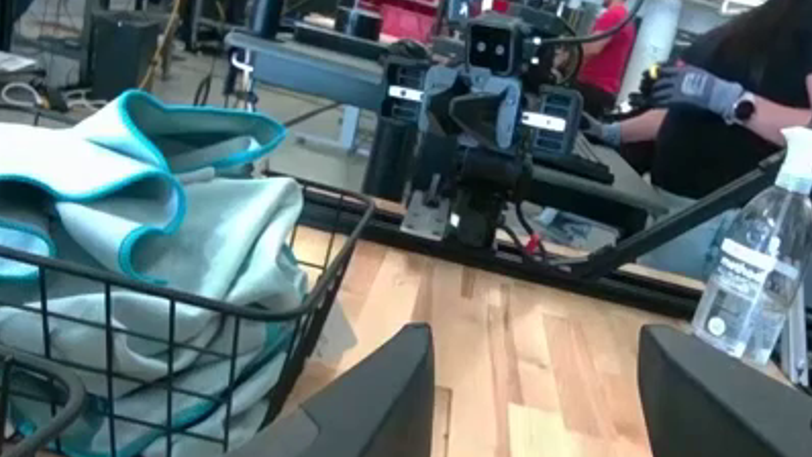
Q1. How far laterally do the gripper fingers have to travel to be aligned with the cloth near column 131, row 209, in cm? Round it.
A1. The side-to-side move that centers the gripper on the cloth near column 131, row 209 is 19 centimetres to the left.

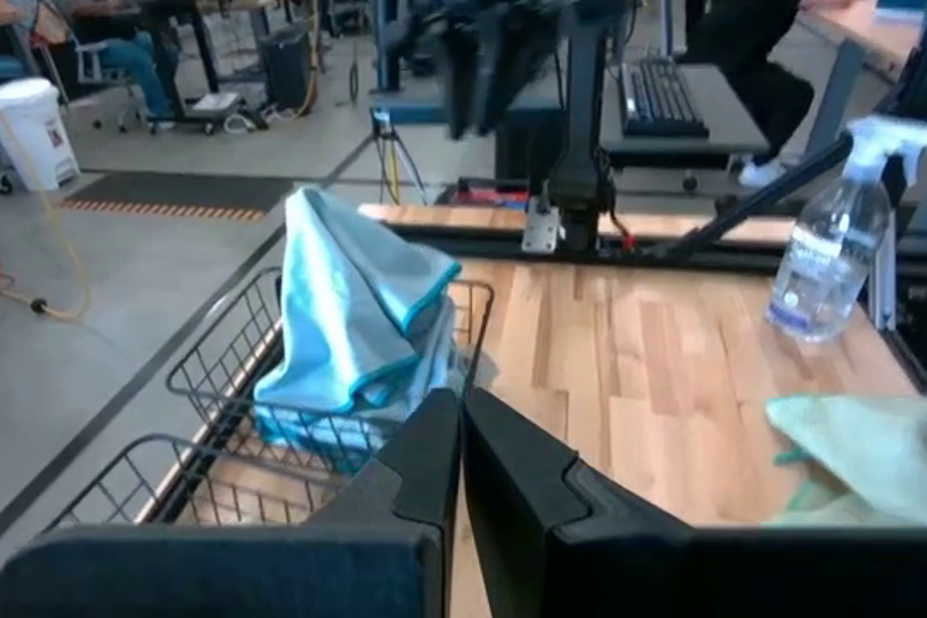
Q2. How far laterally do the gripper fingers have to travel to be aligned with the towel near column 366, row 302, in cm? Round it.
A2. The side-to-side move that centers the gripper on the towel near column 366, row 302 is 5 centimetres to the left.

